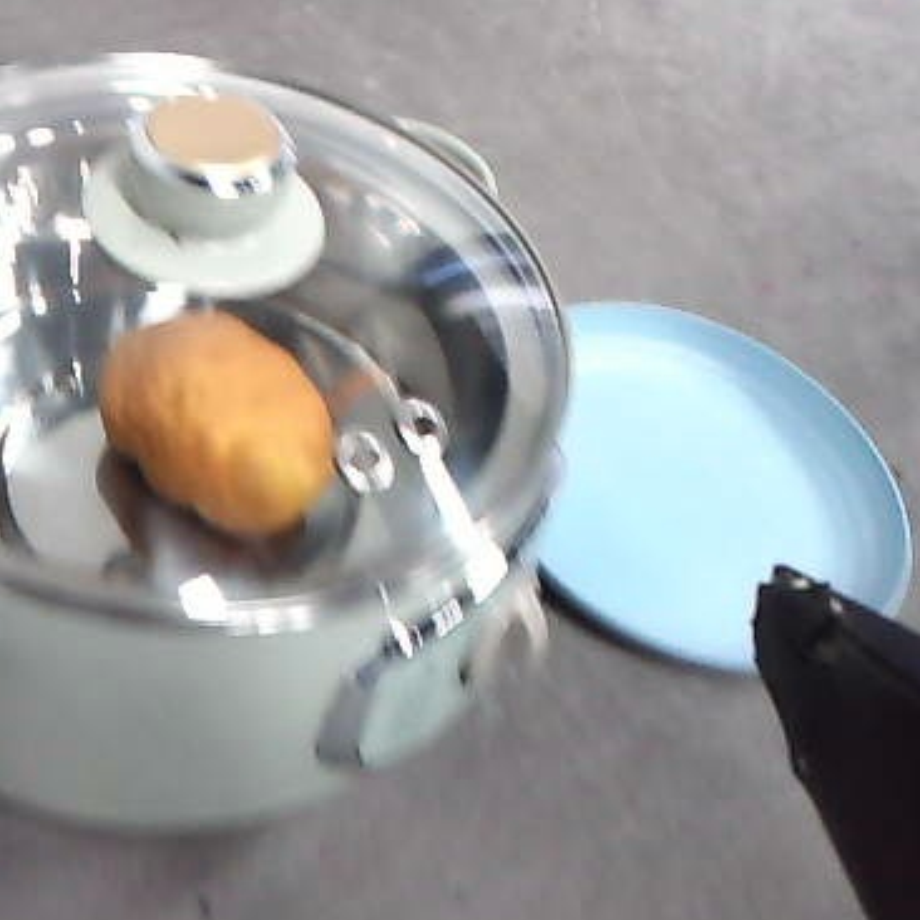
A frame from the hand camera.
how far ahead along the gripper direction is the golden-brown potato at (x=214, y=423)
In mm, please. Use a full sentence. Looking down the gripper's axis, the fingertips are behind the golden-brown potato at (x=214, y=423) by 226 mm.
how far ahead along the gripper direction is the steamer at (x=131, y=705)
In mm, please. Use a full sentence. Looking down the gripper's axis, the fingertips are behind the steamer at (x=131, y=705) by 139 mm.
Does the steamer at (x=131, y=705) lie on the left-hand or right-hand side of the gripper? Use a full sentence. Aligning the TCP with the steamer at (x=131, y=705) requires a shift to the left.
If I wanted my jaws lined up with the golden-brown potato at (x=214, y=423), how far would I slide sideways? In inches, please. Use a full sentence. To line the gripper up with the golden-brown potato at (x=214, y=423), it needs to move 2.1 in left.
